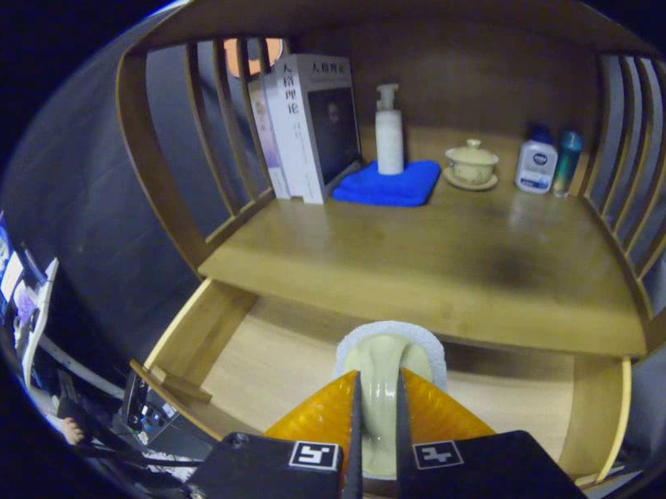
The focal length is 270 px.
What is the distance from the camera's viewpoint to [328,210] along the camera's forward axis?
38.7 centimetres

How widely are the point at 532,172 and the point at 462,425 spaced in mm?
430

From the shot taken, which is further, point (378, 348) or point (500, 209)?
point (500, 209)

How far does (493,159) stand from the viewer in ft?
1.10

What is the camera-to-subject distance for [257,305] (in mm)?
401

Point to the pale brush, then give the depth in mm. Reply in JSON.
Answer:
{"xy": [386, 363], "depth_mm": 136}

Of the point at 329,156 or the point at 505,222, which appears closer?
the point at 505,222

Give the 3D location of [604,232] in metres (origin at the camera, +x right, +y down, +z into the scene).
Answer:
(0.371, -0.044, 0.228)

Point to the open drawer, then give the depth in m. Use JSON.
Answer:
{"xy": [277, 354], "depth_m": 0.323}

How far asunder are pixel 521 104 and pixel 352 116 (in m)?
0.29

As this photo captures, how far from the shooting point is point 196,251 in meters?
0.33

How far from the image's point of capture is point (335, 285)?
0.26 metres

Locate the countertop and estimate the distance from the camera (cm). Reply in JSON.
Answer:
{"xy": [425, 265], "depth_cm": 26.1}

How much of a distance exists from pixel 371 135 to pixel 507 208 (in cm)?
27.7

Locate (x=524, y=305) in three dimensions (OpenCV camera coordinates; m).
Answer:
(0.171, 0.056, 0.192)

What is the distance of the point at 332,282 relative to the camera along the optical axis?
266mm

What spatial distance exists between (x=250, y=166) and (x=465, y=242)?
0.34 meters

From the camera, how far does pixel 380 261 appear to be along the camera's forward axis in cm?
27.8

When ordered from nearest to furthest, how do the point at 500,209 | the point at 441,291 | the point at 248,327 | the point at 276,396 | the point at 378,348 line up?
the point at 378,348 < the point at 441,291 < the point at 276,396 < the point at 500,209 < the point at 248,327

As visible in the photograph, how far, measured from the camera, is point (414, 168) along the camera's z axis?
431 mm
